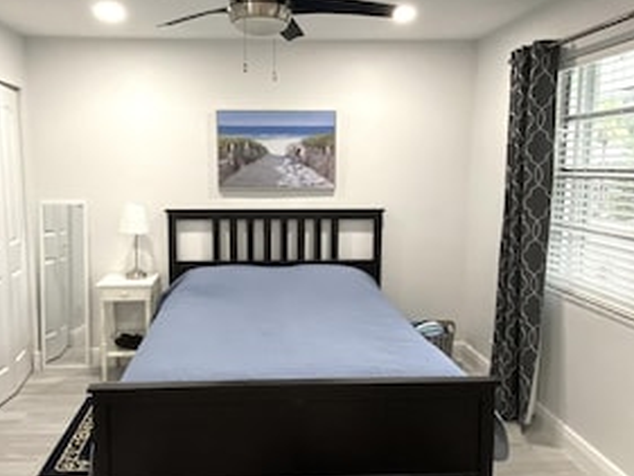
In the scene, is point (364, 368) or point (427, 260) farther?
point (427, 260)

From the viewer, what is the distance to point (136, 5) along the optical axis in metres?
3.37

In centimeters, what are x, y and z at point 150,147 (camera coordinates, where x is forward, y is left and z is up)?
(444, 128, 68)

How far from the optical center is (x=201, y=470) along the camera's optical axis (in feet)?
8.01

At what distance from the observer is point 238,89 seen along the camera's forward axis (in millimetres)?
4459

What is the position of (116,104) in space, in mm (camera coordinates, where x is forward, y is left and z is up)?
(4375, 1521, 999)

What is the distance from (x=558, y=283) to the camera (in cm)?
345

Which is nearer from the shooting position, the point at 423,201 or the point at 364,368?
the point at 364,368

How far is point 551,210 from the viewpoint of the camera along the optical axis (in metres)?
3.47

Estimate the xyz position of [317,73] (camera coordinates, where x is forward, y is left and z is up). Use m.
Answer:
(4.51, 0.02, 1.25)

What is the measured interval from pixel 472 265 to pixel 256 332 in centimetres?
220

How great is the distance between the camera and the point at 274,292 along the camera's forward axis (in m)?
3.89

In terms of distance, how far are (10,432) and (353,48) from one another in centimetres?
349

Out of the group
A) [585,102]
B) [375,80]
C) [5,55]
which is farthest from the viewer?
[375,80]

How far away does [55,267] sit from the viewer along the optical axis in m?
4.40

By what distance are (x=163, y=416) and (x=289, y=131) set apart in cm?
265

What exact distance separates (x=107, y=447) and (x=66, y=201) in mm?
2548

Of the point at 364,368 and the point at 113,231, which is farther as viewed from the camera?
the point at 113,231

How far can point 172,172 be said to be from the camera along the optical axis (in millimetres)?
4485

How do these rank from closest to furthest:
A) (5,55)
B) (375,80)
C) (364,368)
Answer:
(364,368), (5,55), (375,80)

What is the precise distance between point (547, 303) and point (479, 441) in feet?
4.08

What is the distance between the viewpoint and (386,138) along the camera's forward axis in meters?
4.65

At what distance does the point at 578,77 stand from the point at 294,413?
7.72 feet
